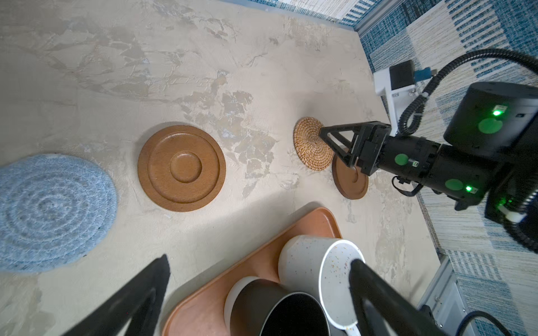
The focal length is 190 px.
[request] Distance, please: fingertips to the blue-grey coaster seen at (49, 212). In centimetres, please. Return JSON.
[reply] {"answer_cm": 22.1}
